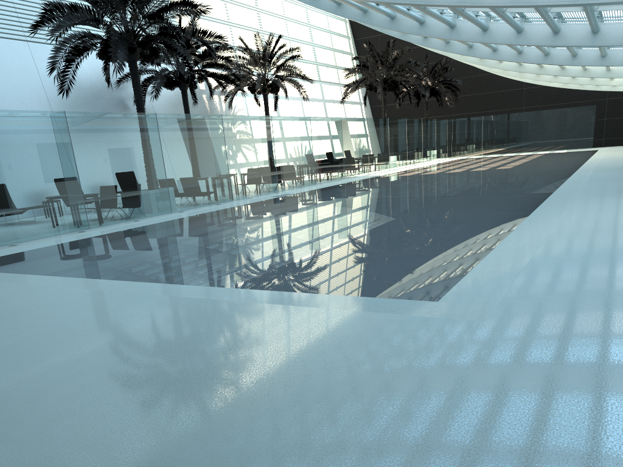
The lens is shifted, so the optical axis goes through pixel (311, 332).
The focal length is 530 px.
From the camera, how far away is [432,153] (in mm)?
35085

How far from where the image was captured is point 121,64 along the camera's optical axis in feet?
43.4

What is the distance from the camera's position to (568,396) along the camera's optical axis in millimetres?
2920

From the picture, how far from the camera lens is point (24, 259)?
9.35 meters

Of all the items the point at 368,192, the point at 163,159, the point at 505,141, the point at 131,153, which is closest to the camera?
the point at 131,153

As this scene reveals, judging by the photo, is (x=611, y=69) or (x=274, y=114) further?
(x=274, y=114)

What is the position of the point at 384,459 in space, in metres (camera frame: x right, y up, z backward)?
(0.34, -0.59, -2.48)

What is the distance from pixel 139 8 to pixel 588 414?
50.2 ft

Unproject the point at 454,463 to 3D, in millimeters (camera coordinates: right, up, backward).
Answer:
(646, -596, -2401)

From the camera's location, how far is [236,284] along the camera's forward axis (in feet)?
20.5

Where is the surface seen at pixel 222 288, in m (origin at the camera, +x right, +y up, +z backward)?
(-1.03, 0.50, -6.13)

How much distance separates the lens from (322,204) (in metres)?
14.5

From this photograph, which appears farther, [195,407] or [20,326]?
[20,326]

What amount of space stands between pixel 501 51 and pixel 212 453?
22486 mm

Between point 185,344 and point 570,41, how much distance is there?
15.1 m

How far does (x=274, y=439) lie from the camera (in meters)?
2.73

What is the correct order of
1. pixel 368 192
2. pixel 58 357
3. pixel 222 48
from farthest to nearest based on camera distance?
pixel 222 48 → pixel 368 192 → pixel 58 357

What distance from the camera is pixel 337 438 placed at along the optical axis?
106 inches

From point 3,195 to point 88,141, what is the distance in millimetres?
2578

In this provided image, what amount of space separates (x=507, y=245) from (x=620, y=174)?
11.1 metres

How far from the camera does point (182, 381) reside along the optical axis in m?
3.54

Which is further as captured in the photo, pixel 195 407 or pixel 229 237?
pixel 229 237

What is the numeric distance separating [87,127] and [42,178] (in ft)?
5.86
